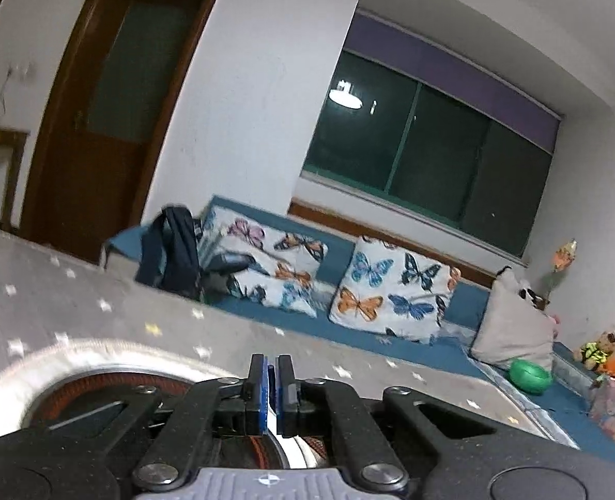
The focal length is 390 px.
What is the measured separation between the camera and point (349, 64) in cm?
251.3

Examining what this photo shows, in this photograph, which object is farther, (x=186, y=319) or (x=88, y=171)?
(x=88, y=171)

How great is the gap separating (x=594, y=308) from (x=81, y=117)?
347.4cm

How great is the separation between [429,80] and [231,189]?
67.36 inches

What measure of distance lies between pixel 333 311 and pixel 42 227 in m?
1.899

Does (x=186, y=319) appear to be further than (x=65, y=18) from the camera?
No

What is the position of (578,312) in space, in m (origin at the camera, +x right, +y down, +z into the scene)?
(1.796, 0.371, 2.040)

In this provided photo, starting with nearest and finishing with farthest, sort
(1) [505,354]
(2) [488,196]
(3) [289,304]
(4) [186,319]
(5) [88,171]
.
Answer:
(4) [186,319] < (3) [289,304] < (1) [505,354] < (5) [88,171] < (2) [488,196]

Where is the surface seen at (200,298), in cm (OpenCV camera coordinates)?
(-37.2, 16.8, 129.2)

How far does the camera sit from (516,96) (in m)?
2.616

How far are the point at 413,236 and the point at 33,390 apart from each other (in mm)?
2639

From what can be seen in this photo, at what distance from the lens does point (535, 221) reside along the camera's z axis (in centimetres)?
279.0

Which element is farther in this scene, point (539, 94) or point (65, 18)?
point (539, 94)

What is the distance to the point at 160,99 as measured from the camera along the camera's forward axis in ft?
6.875

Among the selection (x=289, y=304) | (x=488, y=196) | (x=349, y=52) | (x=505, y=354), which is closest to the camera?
(x=289, y=304)

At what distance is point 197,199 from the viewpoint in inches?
79.15

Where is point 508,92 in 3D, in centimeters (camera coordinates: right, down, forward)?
(164.5, -127.6, 260.4)

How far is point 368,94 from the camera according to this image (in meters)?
2.578

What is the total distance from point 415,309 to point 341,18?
1.623m

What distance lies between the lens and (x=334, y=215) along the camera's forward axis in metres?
2.282

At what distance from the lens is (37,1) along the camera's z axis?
64.15 inches

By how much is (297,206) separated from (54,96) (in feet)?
5.371

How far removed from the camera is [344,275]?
192.0 cm
